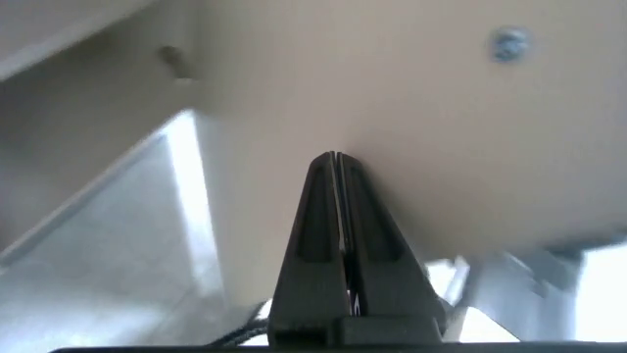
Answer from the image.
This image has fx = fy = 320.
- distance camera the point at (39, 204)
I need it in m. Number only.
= 0.448
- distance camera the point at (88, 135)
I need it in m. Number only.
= 0.503
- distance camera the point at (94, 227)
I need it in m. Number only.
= 0.562
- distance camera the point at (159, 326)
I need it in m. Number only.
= 0.560
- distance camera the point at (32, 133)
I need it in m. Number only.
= 0.468
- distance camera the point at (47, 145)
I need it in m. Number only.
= 0.473
